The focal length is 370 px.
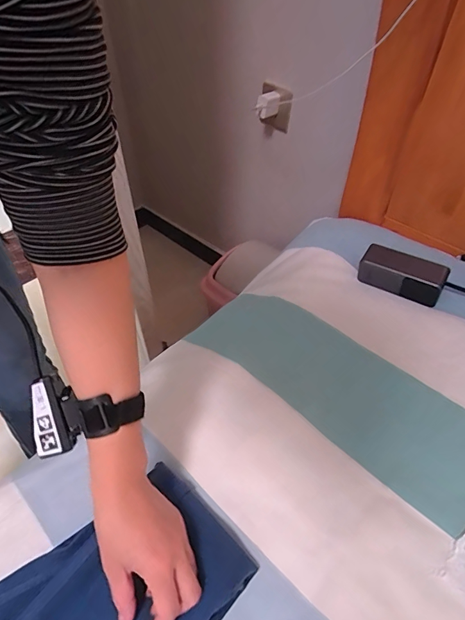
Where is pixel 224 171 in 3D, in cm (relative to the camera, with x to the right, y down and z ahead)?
(-2.6, -49.6, 133.1)

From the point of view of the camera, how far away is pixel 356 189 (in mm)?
862

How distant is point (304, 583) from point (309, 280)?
1.389 feet

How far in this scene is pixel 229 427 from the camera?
484 millimetres

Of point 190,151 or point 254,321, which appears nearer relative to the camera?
point 254,321

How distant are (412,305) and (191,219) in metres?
1.041

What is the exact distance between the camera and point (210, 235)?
4.757 feet

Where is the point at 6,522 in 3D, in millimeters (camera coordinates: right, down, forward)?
(-254, 239, 433)

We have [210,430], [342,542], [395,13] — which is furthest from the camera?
[395,13]

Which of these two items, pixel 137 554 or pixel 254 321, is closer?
pixel 137 554

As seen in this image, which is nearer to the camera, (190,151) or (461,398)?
(461,398)

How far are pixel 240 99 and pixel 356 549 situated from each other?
49.02 inches

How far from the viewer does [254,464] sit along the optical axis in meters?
0.456

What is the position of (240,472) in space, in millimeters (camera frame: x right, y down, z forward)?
(10, 194, 449)

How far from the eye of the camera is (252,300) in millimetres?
671

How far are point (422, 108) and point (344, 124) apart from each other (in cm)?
15.7

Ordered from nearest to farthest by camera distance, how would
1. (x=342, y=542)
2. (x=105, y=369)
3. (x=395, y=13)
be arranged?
(x=105, y=369) < (x=342, y=542) < (x=395, y=13)

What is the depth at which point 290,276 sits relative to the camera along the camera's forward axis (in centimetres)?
65.4

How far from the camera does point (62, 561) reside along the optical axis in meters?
0.364

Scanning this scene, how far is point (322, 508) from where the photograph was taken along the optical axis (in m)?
0.424

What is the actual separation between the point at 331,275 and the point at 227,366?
0.821ft

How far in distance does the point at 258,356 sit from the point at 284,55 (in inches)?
33.65

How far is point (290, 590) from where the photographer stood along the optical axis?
1.226 ft
